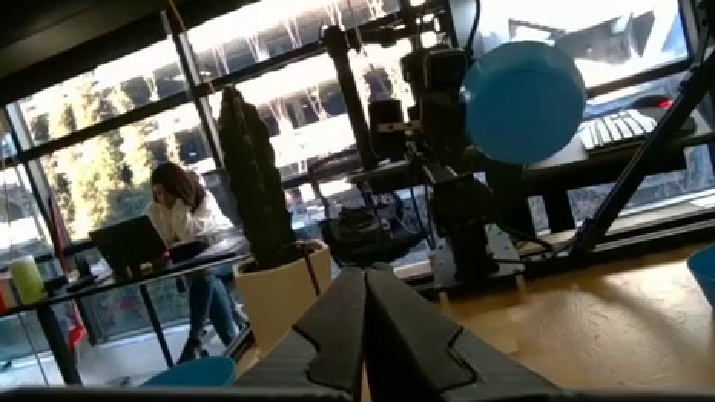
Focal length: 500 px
* **viewer distance to the spot at (310, 175):** 3.3 m.
* **sensor-to-spot at (577, 37) distance:** 3.1 m.
* **the spot at (171, 180) distance to camera:** 2.6 m.
* **the spot at (69, 152) depth (from camera):** 3.4 m.
* **the spot at (160, 57) distance to camera:** 3.3 m.
* **the spot at (23, 94) / the spot at (577, 37) distance:** 3.7 m.
* **the spot at (310, 175) → the spot at (160, 57) length:** 1.3 m.
